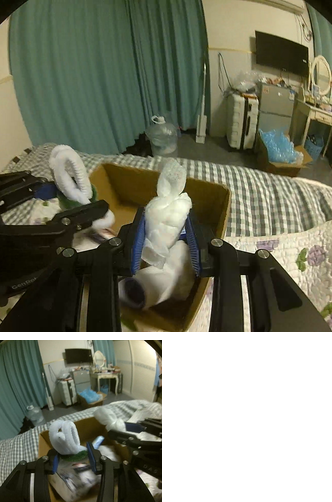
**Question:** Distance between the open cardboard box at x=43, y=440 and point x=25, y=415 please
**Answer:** 1974 mm

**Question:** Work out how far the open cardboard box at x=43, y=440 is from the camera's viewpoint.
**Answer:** 196 mm

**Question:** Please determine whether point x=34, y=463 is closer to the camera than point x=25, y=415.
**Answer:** yep

